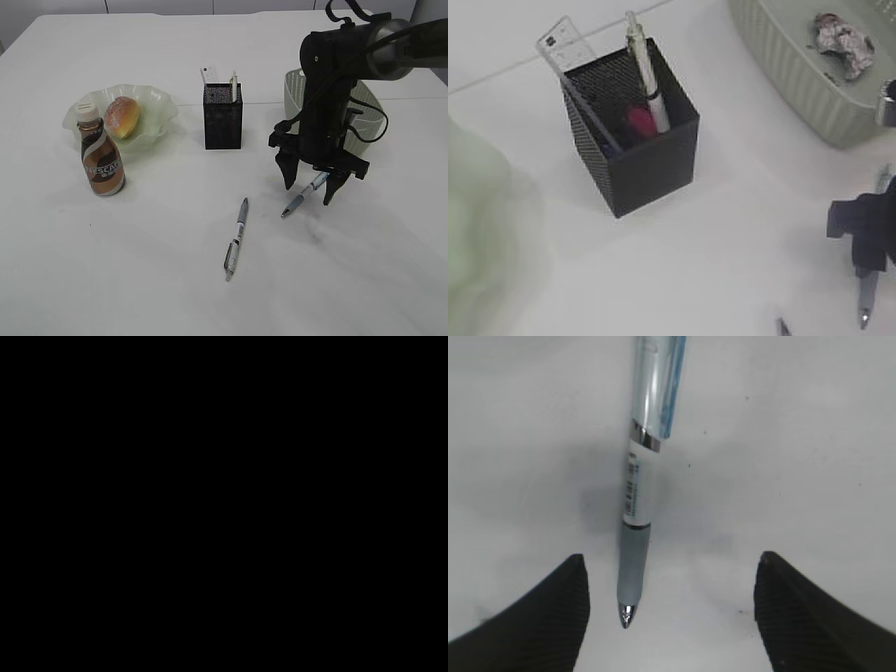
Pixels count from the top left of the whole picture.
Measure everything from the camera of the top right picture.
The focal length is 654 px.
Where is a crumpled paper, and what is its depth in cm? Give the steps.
Position in the image: (843, 42)
Edge pixels: (815, 18), (867, 69)
Size in pixels = √((867 - 815)² + (69 - 18)²) = 73 px
True size ≈ 6.9 cm
Depth = focal length · true size / size in pixels = 654 · 6.9 / 73 = 61.8 cm
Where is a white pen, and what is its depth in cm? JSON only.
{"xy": [644, 69], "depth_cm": 46.2}
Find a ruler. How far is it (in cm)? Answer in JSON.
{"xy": [567, 55], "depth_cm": 43.7}
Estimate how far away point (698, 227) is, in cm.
53.8
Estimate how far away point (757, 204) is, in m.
0.552
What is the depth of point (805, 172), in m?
0.568
